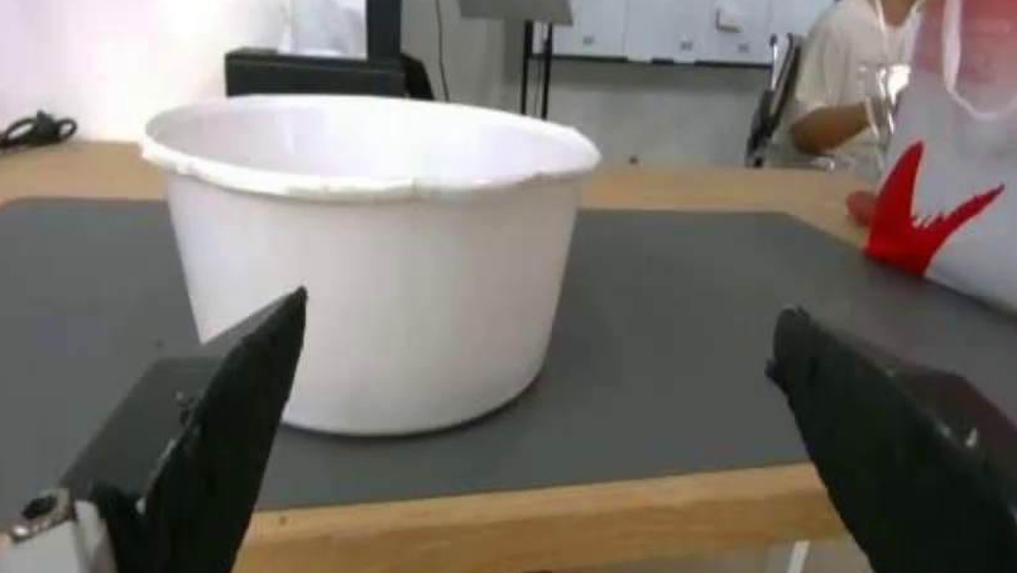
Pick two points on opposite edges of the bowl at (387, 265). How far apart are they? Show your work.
Physical size ≈ 18.4 cm
Endpoints: (182, 265), (565, 265)
Apparent size = 565 - 182 = 383 px
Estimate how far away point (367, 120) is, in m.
0.431
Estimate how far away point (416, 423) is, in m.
0.294
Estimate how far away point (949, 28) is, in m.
0.472
